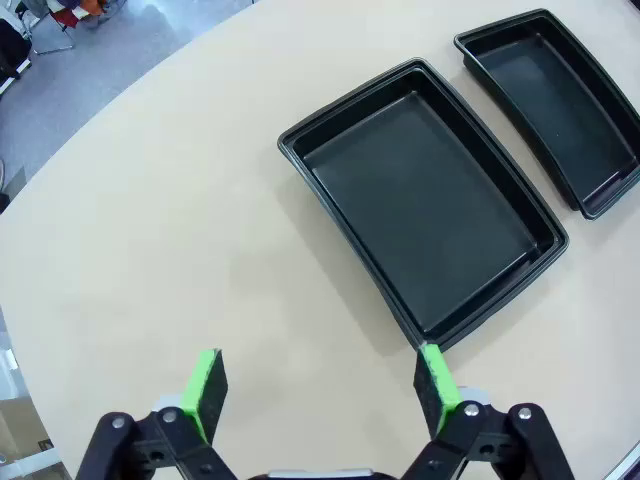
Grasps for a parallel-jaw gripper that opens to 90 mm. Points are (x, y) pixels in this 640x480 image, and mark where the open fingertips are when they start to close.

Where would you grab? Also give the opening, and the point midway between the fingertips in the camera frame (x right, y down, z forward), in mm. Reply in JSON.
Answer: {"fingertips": [[314, 243], [367, 213]], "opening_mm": 44, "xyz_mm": [15, -12, 261]}

